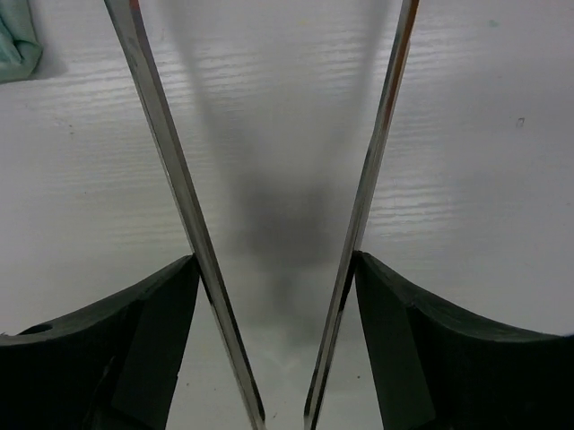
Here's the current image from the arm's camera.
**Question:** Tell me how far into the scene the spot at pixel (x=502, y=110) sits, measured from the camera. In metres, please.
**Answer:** 0.156

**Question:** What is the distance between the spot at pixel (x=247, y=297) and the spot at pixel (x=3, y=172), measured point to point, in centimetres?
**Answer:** 13.5

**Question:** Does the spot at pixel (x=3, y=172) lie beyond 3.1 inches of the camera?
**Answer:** Yes

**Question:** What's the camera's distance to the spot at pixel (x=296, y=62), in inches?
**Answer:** 6.0

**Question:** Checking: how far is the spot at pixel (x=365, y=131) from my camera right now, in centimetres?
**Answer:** 16.1

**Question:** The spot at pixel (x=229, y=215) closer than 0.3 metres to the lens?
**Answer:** Yes

